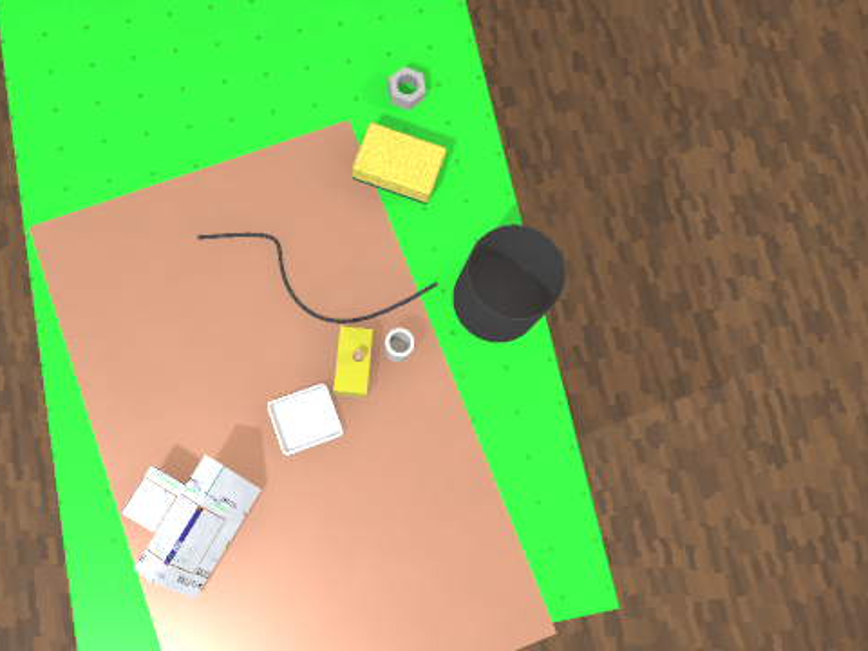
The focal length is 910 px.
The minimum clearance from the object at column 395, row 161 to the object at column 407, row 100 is 0.04m.
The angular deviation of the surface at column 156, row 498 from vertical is 90°.
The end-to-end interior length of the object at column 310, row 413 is 0.06m.
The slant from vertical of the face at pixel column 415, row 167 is 90°.
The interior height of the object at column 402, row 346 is 0.03m.
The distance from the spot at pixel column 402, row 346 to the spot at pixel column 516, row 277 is 0.15m.
